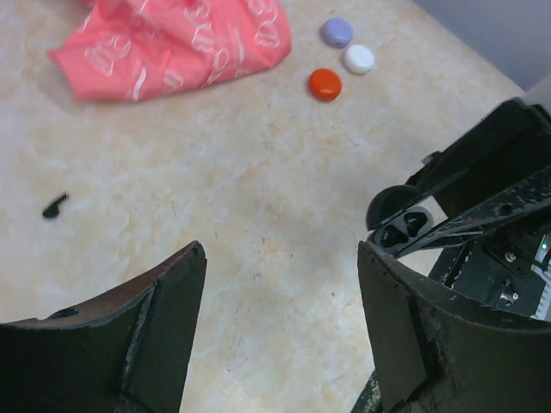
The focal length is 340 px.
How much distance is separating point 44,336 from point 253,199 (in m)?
0.357

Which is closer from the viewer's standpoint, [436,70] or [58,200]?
[58,200]

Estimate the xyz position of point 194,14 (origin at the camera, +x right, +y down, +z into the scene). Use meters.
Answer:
(-0.097, -0.218, 0.377)

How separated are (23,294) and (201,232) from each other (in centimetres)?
17.4

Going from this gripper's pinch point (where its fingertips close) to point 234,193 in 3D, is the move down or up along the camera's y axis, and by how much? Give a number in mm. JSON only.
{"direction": "up", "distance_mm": 36}

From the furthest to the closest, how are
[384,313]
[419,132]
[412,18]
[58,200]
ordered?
[412,18] → [419,132] → [58,200] → [384,313]

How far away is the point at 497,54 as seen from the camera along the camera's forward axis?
2.088 ft

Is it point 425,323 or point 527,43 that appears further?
point 527,43

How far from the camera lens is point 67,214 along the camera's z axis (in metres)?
0.346

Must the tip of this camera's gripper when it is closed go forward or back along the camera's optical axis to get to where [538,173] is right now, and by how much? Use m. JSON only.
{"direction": "forward", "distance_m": 0.058}

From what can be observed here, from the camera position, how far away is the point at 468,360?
60 mm

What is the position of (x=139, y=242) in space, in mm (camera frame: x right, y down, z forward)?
(-149, 37, 355)

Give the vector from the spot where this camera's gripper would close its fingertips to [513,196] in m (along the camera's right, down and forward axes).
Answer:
(0.151, -0.026, 0.067)

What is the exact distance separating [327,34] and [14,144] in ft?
1.460

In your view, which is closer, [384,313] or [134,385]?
[134,385]

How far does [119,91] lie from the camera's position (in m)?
0.380

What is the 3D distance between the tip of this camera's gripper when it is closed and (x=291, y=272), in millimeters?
242

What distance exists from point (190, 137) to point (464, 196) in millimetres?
306

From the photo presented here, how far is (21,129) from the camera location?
365mm

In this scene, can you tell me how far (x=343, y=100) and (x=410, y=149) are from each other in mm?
122

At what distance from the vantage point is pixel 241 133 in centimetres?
43.3

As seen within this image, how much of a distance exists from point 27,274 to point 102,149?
0.490ft

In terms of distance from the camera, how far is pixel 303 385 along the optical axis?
0.344m

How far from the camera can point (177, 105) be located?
0.424 m

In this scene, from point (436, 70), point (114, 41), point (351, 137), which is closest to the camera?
point (114, 41)

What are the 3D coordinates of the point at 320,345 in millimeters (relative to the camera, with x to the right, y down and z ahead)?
(44, 150, 363)

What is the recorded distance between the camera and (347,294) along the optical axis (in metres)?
0.391
